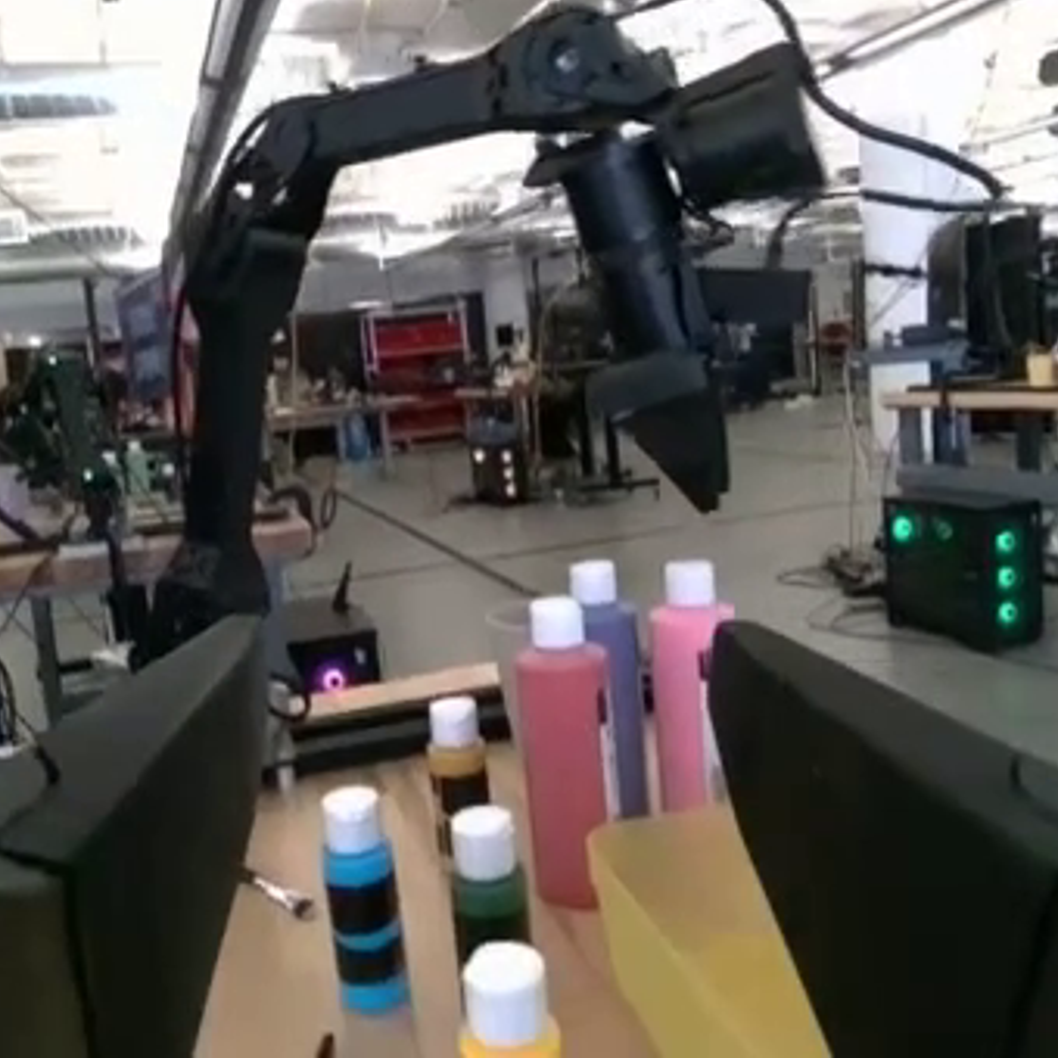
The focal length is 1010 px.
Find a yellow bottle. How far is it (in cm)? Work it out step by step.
Position in the image: (511, 997)
Endpoints: (465, 1000), (546, 1000)
Size in pixels = 546 - 465 = 81 px
Actual size ~ 2.6 cm
Distance = focal length * actual size / size in pixels = 1010 * 2.6 / 81 = 32.4 cm
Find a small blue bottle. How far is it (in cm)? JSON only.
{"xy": [359, 869], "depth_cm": 45.8}
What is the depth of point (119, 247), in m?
5.283
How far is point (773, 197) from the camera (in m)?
0.526
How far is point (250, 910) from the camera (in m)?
0.573
